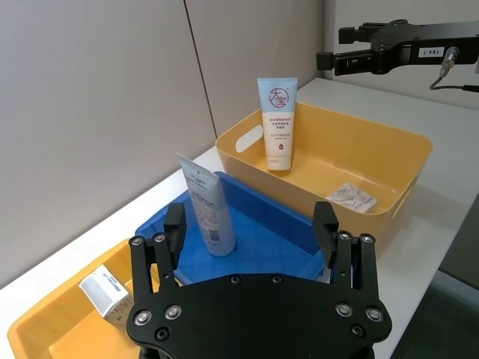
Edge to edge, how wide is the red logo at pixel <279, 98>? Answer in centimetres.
3.2

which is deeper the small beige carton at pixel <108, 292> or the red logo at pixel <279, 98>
red logo

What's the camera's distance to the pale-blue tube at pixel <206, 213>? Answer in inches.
15.8

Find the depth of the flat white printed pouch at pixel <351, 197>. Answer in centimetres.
50.8

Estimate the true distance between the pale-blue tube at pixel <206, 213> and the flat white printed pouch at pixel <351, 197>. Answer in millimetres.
263

